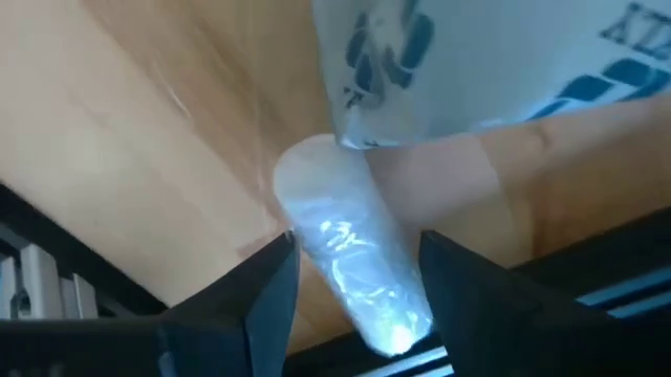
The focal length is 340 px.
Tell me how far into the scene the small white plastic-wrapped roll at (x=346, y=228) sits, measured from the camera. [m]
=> Estimated at 0.103 m.
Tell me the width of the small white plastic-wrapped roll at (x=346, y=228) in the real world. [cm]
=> Roughly 2.8 cm.
